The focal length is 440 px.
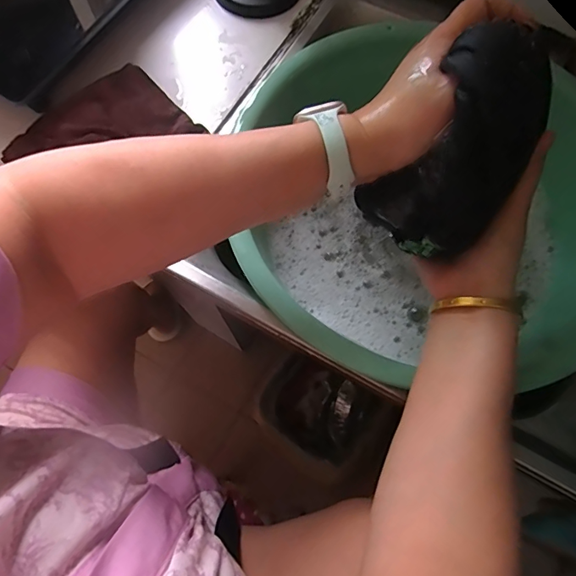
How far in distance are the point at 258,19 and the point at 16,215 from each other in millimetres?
409

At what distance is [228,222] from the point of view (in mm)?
299

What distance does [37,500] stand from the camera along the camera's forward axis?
9.29 inches

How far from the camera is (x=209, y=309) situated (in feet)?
3.643

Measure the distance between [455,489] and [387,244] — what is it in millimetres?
308

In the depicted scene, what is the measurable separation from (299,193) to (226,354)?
908 mm

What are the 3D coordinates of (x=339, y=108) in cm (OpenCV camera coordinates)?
(3.5, -12.3, 29.9)

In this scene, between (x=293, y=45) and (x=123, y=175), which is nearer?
(x=123, y=175)

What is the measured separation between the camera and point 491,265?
312 millimetres

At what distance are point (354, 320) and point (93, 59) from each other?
415 millimetres

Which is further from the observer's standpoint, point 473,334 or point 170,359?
point 170,359

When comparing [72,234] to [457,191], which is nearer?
[72,234]

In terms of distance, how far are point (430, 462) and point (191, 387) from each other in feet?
3.156

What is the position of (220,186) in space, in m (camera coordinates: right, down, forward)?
(-0.043, -0.064, 0.275)

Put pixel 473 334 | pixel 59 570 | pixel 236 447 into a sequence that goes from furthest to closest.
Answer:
1. pixel 236 447
2. pixel 473 334
3. pixel 59 570

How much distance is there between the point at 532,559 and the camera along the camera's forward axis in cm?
108.8

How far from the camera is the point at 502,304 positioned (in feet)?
0.997

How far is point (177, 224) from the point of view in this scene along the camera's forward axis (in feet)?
0.927

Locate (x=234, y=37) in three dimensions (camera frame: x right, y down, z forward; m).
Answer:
(-0.062, -0.293, 0.509)

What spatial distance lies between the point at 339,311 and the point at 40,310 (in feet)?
0.970

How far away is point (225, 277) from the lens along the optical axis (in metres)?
0.410

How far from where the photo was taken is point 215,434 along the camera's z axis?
109.2cm

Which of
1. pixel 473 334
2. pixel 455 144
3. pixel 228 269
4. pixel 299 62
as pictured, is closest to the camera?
pixel 455 144
